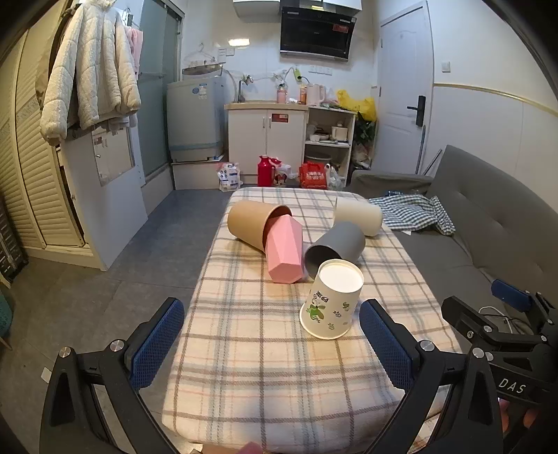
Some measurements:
From the camera, how far is the point at (158, 137)? Round it. Reply in plain English.
Roughly 62 in from the viewpoint.
Is the point at (145, 274) in front of the brown cup located at (254, 220), as seen from the camera? Yes or no?
no
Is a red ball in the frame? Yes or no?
no
Locate a cream cup with one point.
(359, 213)
How far into the scene is the pink faceted cup located at (283, 249), counting from the camera? Round it. Reply in plain English.
Approximately 12 in.
